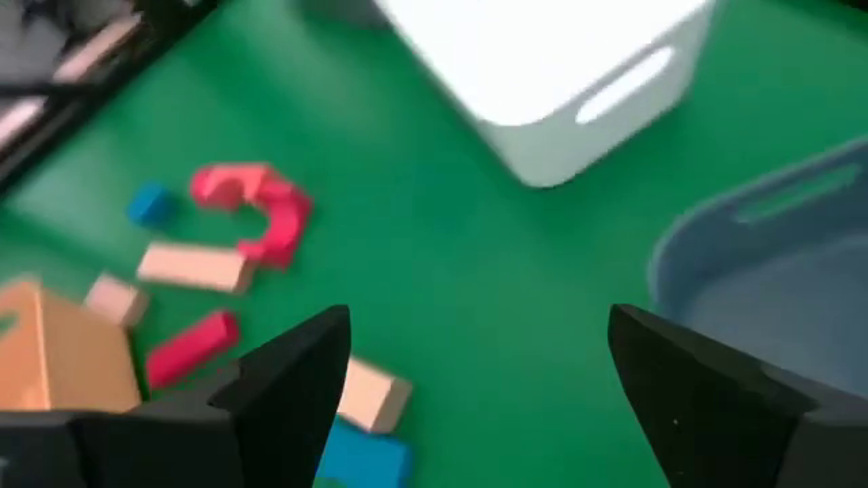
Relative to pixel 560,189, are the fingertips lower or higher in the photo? In the photo, the fingertips appear lower than pixel 560,189.
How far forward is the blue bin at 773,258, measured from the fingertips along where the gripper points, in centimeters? Approx. 10.8 centimeters.
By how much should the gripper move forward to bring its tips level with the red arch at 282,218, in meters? Roughly 0.225 meters.
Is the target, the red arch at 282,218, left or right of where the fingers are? For the red arch at 282,218, it's left.
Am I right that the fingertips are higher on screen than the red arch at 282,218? No.
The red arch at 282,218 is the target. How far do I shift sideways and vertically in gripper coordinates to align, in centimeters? The sideways and vertical offset from the gripper's axis to the red arch at 282,218 is 12.8 centimeters to the left and 4.2 centimeters down.
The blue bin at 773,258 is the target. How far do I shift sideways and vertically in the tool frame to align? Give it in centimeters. The in-plane displacement from the gripper axis to the blue bin at 773,258 amounts to 15.9 centimeters to the right and 2.6 centimeters down.
